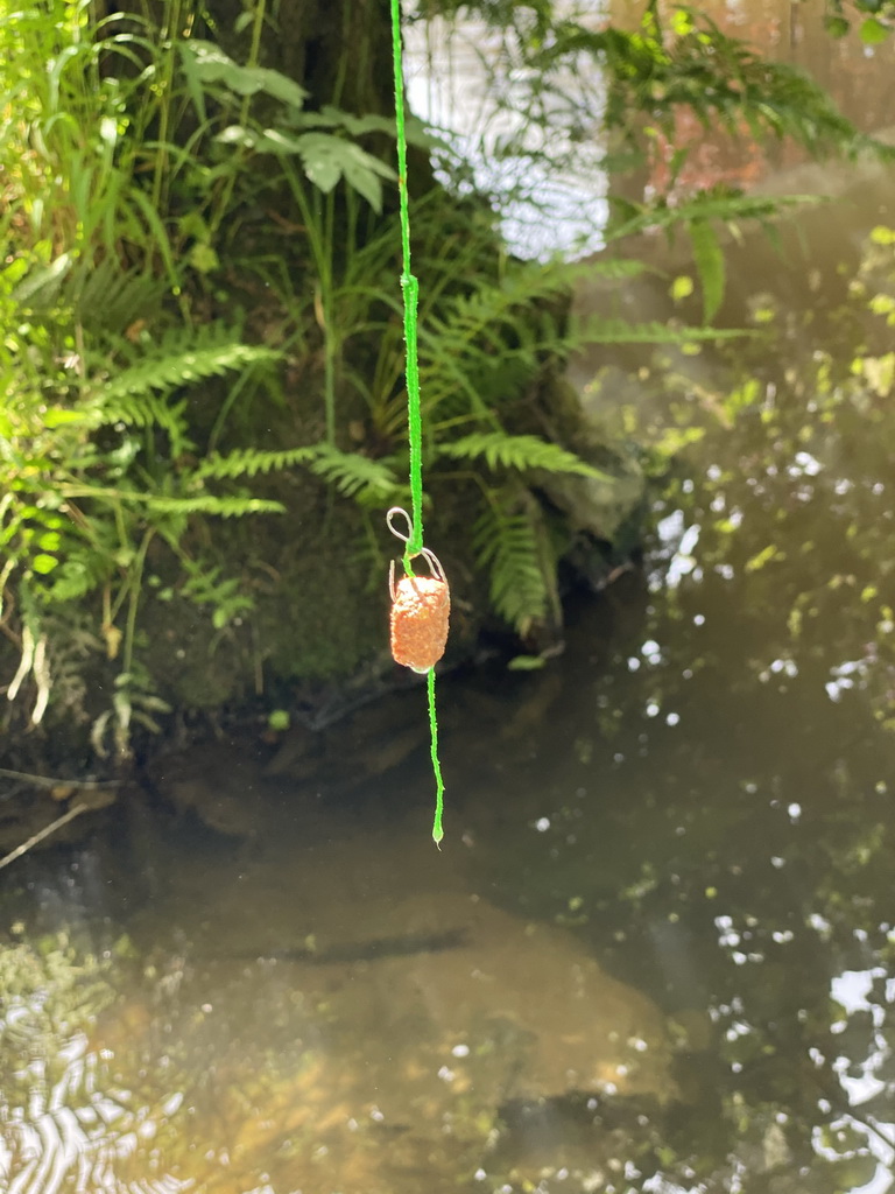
The estimated depth of the surface at column 269, row 299 from the camera is 2.13 meters.
The estimated depth of the fern frond at column 184, row 362 from the camera is 1.83 meters.
The estimated depth of the surface at column 818, row 527 from the camera is 2.59 meters.
The estimated depth of the surface at column 386, row 934 from the camera is 1.84 meters.
